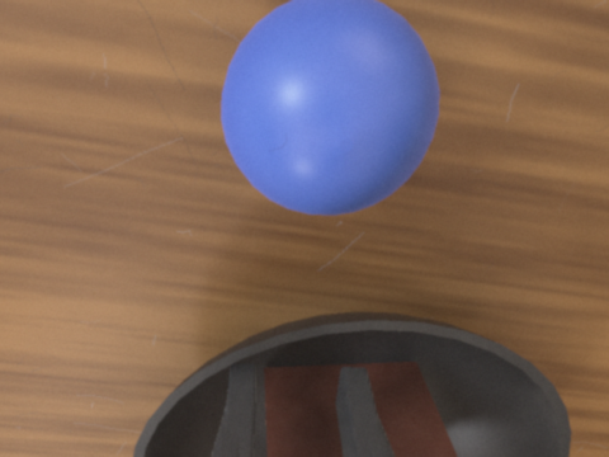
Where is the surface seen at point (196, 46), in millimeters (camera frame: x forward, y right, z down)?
(103, -25, -43)

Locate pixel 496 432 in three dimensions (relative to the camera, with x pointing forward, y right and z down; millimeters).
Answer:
(159, 64, 69)

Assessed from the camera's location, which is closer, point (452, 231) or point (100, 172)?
point (100, 172)

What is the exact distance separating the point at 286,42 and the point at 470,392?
13.2 cm

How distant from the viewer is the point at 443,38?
0.109 m

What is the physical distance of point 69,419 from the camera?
159mm

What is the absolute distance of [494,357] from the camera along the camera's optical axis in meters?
0.130

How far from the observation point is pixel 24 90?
103 millimetres

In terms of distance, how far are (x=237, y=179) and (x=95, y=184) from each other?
0.038 metres

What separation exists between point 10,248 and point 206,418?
0.083m

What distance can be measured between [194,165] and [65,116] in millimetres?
34

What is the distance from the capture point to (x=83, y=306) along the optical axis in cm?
13.6

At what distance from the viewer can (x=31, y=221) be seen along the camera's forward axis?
0.393ft

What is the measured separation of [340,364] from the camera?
0.497 feet

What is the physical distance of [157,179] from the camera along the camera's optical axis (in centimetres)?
11.8

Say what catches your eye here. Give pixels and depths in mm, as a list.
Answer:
- bowl [453, 372]: 154 mm
- ball [330, 104]: 72 mm
